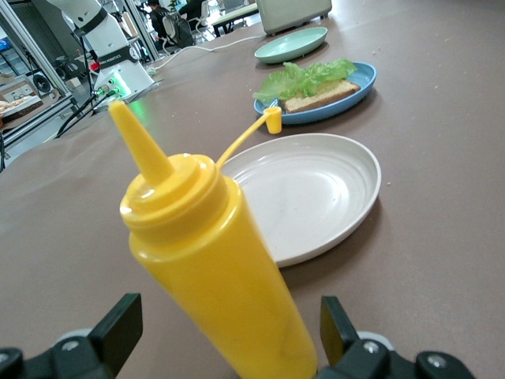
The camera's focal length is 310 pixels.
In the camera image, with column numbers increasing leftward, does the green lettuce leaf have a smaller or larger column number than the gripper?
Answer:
Smaller.
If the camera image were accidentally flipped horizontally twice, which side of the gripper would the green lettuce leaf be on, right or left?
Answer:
Right.
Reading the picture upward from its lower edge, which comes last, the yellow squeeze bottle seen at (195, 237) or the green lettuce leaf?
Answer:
The green lettuce leaf.
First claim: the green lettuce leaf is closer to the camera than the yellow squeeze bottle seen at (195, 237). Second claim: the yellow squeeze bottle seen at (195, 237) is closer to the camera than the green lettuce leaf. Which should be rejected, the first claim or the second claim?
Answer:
The first claim.
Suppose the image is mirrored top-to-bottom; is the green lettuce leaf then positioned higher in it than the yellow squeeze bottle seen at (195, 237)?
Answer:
No.
